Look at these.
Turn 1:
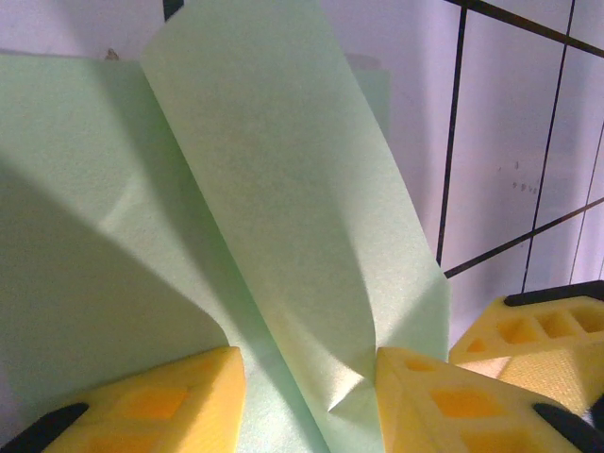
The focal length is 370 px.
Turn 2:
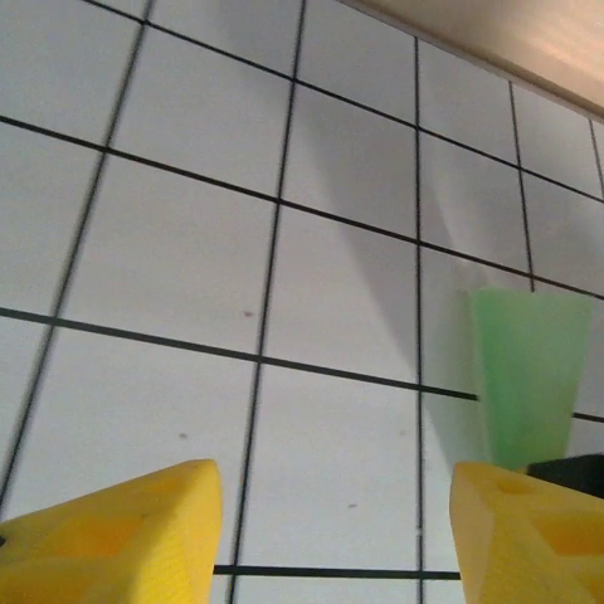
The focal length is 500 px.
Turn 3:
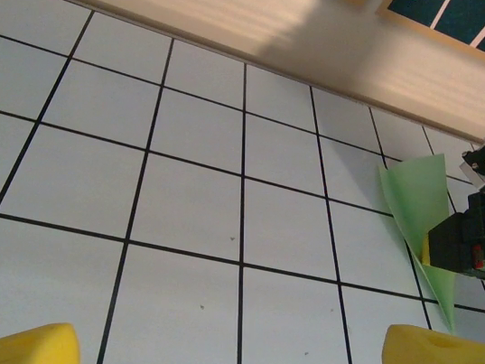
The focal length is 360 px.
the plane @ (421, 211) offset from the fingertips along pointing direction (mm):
298
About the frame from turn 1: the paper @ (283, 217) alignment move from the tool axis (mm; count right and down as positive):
[-5, -40]
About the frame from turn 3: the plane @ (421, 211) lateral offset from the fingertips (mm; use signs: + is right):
+222
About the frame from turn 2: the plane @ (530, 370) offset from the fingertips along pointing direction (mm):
196
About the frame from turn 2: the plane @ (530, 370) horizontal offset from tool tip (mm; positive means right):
+127
